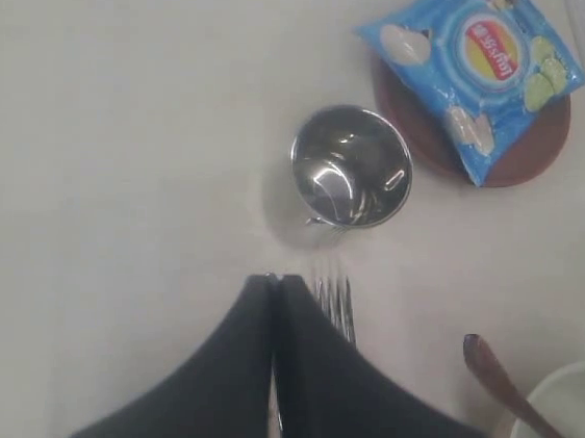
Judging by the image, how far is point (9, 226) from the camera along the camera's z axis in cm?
29.6

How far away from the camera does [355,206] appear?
1.091 feet

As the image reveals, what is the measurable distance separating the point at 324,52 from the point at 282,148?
0.278 ft

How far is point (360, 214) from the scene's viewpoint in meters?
0.322

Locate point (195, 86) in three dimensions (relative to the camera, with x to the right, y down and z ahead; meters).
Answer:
(-0.066, -0.090, 0.344)

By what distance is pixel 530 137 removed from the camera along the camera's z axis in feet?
1.256

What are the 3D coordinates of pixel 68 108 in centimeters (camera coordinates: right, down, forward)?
(-14.2, -7.0, 32.0)

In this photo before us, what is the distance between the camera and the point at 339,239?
0.342m

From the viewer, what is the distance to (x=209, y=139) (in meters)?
0.337

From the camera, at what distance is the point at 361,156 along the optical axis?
0.305m

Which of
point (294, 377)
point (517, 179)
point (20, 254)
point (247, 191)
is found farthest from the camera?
point (517, 179)

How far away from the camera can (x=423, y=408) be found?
0.210ft

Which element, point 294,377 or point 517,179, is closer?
point 294,377

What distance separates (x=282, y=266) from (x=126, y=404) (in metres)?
0.118

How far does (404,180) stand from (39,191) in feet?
0.700

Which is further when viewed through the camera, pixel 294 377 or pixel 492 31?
pixel 492 31

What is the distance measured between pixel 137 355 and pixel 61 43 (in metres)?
0.205

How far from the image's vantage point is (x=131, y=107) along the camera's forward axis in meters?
0.330

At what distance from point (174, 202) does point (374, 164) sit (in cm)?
12.6

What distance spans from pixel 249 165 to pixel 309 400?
281 mm

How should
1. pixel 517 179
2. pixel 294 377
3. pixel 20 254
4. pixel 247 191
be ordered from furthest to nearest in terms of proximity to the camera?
pixel 517 179, pixel 247 191, pixel 20 254, pixel 294 377

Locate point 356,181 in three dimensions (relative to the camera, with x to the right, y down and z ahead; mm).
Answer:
(41, -24, 329)

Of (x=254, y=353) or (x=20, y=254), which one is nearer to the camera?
(x=254, y=353)
